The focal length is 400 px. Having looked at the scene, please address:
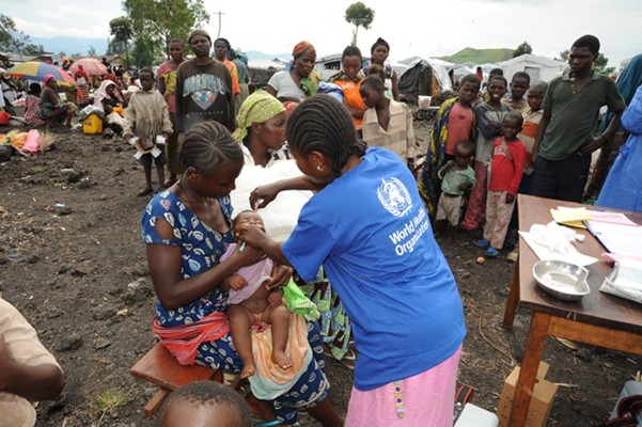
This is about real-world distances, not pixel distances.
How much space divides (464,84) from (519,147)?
1.00m

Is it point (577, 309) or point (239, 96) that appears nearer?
point (577, 309)

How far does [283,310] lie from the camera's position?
2023 mm

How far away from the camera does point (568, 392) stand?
2.87m

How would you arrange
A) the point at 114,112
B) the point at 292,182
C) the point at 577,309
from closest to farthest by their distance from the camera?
the point at 577,309, the point at 292,182, the point at 114,112

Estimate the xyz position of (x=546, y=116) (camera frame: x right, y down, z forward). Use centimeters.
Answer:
(236, -101, 423)

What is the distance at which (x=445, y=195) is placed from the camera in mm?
4922

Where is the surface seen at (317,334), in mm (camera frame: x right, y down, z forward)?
(-17, 658, 2189)

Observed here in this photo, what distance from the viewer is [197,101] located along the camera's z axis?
4984 mm

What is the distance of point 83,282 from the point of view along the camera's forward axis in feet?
13.2

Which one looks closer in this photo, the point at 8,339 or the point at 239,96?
the point at 8,339

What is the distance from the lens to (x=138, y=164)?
812cm

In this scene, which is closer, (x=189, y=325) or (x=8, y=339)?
(x=8, y=339)

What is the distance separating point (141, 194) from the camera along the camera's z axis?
20.7ft

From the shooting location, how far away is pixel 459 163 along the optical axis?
481 cm

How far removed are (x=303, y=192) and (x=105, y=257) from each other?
3044mm

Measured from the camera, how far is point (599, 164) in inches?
225

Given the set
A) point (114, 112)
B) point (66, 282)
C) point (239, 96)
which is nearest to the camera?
point (66, 282)

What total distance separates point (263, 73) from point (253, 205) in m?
25.5

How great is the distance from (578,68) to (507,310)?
2393 millimetres

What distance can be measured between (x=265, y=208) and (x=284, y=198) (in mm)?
142

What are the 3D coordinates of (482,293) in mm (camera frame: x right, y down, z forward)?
(1647, 813, 4121)

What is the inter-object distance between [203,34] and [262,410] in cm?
447
